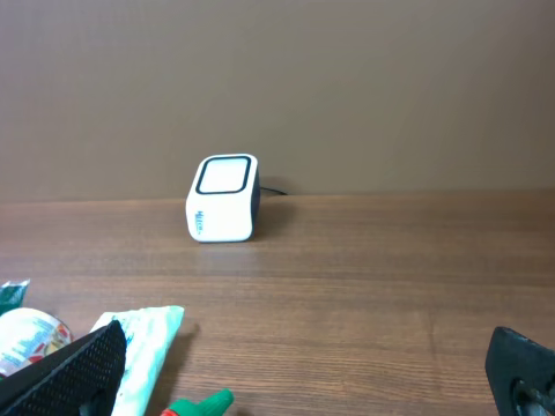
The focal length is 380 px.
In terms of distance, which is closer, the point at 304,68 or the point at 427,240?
the point at 427,240

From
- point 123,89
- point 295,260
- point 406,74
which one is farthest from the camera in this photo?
point 123,89

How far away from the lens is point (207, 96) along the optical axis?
59.8cm

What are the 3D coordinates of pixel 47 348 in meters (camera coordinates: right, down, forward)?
(-0.179, 0.110, 0.305)

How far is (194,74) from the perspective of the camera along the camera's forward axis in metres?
0.586

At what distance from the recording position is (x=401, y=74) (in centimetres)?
52.9

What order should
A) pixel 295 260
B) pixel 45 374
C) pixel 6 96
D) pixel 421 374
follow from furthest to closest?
pixel 6 96, pixel 295 260, pixel 421 374, pixel 45 374

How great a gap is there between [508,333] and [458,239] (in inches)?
16.42

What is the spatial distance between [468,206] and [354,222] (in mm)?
176

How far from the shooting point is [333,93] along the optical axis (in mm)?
559

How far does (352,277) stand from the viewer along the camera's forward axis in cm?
41.8

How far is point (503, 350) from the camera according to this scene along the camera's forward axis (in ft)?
0.273

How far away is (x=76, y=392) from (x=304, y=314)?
0.309 metres

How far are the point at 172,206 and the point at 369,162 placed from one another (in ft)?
1.112

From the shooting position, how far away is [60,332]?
0.320m

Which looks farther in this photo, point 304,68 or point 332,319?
point 304,68

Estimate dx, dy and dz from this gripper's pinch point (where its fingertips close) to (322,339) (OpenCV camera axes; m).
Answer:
(0.034, 0.085, 0.247)

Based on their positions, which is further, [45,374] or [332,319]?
[332,319]

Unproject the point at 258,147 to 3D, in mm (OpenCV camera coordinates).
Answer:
(-30, -100, 621)

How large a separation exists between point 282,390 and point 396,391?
0.290ft

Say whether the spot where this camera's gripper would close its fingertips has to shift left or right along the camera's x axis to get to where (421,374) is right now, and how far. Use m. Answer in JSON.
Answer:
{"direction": "right", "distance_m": 0.109}

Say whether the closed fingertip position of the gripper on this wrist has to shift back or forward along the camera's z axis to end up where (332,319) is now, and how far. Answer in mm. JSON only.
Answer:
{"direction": "forward", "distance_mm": 268}

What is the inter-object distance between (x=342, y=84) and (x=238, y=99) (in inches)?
6.42

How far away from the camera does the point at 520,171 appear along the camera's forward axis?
0.558m

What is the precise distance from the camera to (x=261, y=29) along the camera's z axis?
53.9 cm

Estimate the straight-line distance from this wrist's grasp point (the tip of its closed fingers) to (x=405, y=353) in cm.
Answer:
25.8

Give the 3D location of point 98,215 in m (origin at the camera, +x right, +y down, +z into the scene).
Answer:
(-0.299, 0.013, 0.654)
